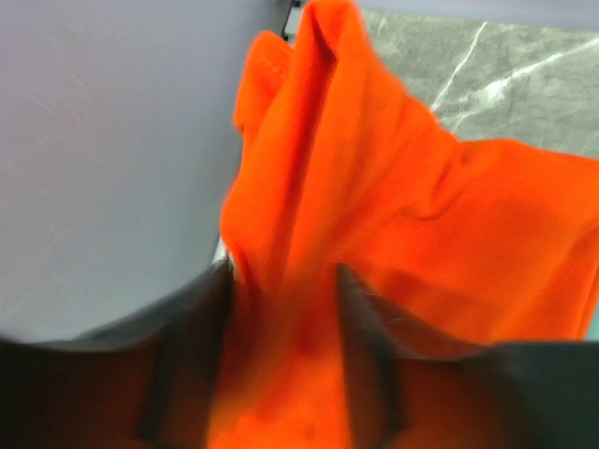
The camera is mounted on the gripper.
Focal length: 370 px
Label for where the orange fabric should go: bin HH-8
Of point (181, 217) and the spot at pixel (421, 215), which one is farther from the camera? point (181, 217)
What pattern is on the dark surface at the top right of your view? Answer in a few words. White, marble-like veins
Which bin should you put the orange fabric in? The orange fabric should go in bin HH-8.
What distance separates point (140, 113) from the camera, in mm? 233
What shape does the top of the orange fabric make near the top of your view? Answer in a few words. A bunched-up, folded peak
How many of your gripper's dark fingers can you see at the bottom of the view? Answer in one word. Two
